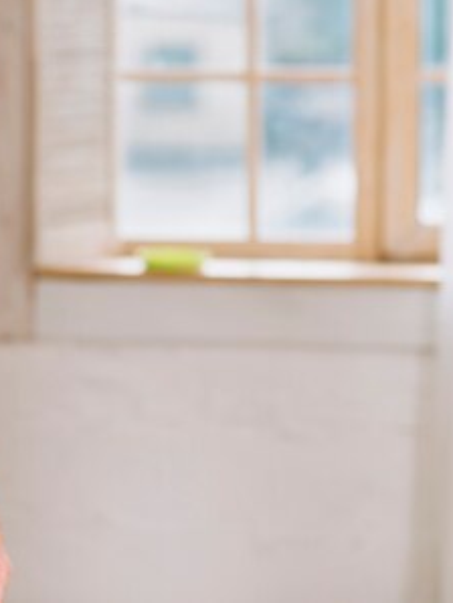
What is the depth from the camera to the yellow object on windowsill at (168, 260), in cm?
367.0
